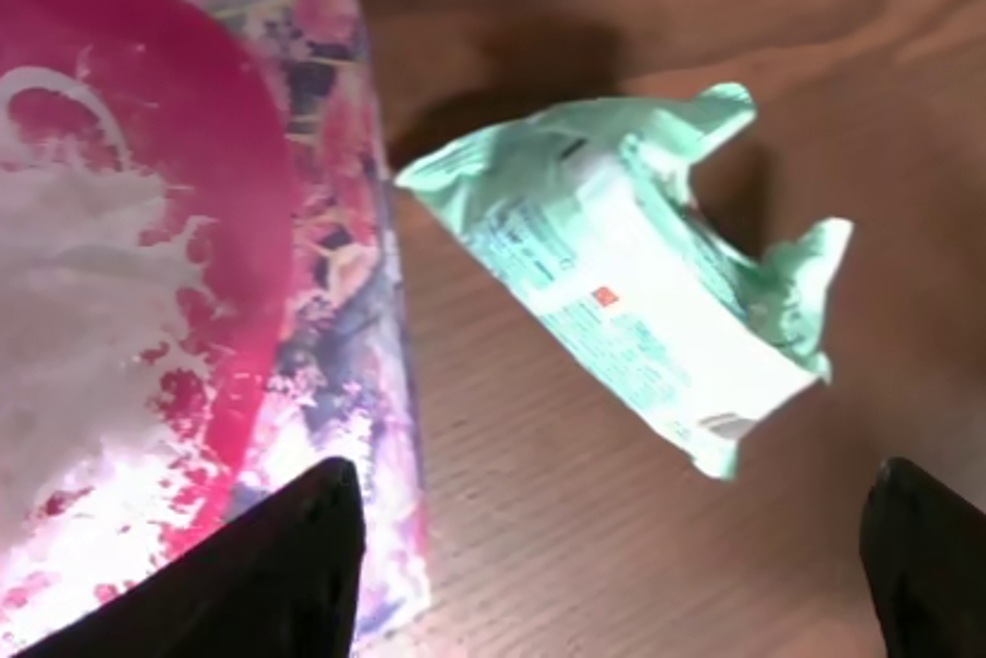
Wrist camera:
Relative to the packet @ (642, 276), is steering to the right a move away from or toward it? Toward
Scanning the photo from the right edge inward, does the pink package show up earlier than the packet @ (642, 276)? No
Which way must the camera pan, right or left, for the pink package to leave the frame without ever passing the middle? Right
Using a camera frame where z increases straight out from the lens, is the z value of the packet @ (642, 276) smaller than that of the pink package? No
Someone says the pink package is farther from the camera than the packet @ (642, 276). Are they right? No
